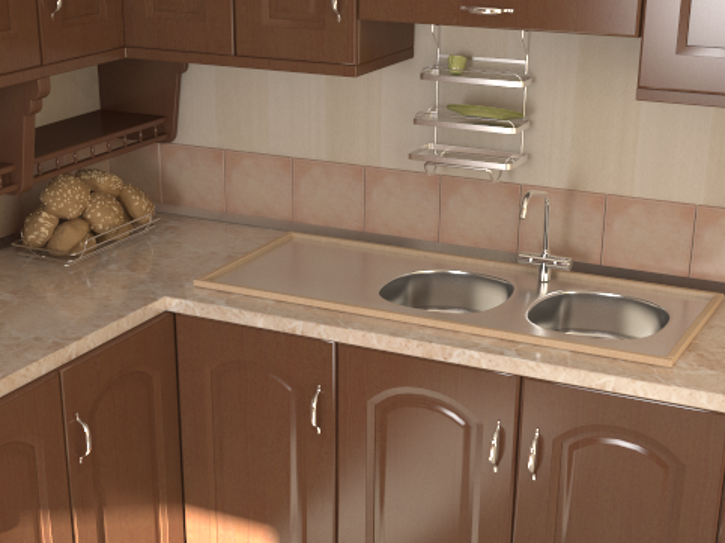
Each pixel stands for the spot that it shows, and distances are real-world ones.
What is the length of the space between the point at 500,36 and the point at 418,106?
0.85 ft

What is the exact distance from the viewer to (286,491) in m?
2.94

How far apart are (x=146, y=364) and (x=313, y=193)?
2.41 feet

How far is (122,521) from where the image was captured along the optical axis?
2.88 metres

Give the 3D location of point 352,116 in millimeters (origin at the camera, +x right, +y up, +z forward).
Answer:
(-25, 374, 3291)

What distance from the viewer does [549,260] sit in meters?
3.01

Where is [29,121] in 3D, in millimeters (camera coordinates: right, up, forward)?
(-735, 330, 2958)

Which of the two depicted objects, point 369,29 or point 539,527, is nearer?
point 539,527

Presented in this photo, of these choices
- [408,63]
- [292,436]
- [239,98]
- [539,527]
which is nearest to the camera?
[539,527]

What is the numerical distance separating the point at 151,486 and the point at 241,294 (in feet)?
1.58

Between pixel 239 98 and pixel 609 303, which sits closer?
pixel 609 303

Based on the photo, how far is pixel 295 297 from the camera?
288 centimetres

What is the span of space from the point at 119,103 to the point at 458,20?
1147 mm

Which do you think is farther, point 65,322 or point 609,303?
point 609,303

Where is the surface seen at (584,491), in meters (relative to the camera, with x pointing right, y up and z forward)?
(0.44, -0.43, 2.61)

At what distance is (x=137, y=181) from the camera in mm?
3623

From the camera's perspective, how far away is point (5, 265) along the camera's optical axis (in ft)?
10.3

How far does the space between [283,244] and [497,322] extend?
2.40 feet

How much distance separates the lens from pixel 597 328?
299 cm

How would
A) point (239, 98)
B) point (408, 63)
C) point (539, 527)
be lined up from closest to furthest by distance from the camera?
point (539, 527) → point (408, 63) → point (239, 98)

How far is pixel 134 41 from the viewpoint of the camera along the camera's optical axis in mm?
3143

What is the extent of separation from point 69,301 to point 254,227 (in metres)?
0.69

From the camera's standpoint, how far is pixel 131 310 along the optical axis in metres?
2.84
